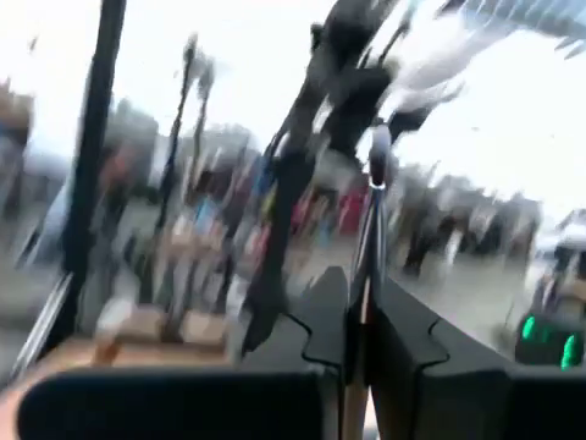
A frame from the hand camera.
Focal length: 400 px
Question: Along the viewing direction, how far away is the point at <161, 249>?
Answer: 218.3 centimeters

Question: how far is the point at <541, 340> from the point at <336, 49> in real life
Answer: 368.7 centimeters

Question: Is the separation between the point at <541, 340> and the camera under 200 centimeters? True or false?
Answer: false

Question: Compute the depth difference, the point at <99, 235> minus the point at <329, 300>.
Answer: 68.0 centimeters

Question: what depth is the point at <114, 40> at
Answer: 73.5 centimeters

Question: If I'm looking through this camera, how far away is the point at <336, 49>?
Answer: 51.0 centimeters

